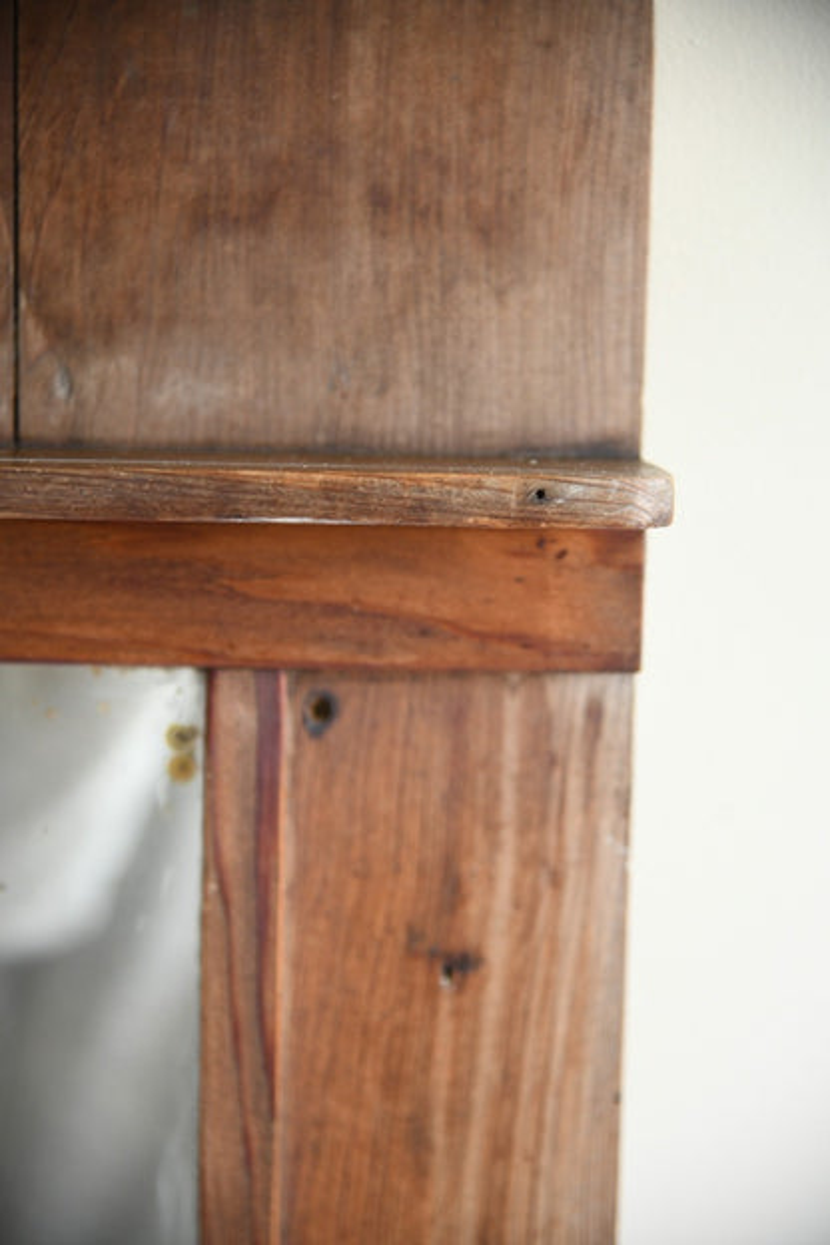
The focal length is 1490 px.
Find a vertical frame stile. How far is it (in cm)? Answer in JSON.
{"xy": [240, 954], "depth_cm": 42.2}
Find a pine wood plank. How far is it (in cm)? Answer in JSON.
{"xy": [451, 958], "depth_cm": 42.1}
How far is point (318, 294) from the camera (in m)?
0.41
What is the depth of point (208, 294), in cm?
41.5
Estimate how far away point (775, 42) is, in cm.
45.8
